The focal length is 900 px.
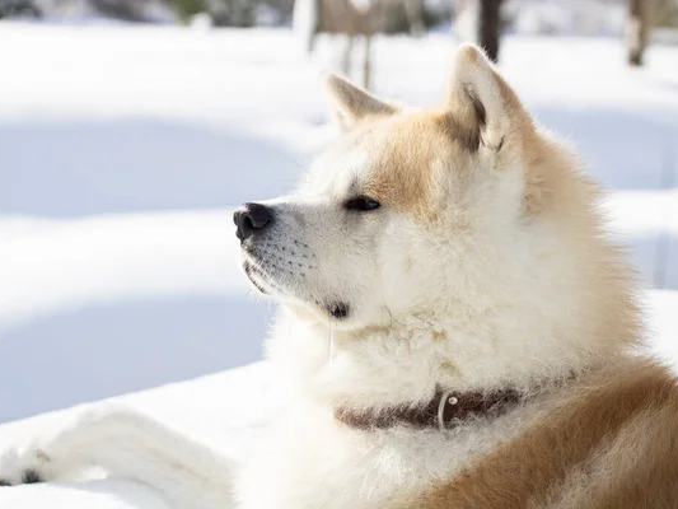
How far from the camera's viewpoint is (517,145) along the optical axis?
1.88m

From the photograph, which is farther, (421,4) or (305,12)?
(421,4)

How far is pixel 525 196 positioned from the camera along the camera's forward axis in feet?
6.25

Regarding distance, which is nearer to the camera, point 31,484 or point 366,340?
point 366,340

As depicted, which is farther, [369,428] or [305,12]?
[305,12]

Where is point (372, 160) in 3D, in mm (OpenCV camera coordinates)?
(74, -210, 2022)

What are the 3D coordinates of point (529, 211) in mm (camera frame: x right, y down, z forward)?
(403, -90, 1901)

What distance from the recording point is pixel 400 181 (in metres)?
1.96

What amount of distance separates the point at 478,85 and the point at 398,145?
0.25 meters

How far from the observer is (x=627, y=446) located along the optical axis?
1658 millimetres

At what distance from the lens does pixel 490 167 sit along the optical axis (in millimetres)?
1907

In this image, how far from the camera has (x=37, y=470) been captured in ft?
7.83

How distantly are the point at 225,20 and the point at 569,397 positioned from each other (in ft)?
65.3

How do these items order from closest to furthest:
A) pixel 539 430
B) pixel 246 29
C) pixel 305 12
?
pixel 539 430 < pixel 305 12 < pixel 246 29

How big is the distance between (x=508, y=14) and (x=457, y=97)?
22478 millimetres

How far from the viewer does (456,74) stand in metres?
1.92

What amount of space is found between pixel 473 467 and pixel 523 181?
60cm

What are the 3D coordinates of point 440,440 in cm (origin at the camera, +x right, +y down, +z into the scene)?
(21, 38, 184)

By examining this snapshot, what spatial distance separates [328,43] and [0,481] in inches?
483

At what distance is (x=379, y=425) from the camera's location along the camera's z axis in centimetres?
190

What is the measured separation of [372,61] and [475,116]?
316 inches

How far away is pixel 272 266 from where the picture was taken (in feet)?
6.51

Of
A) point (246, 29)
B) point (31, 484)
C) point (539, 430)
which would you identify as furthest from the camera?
point (246, 29)
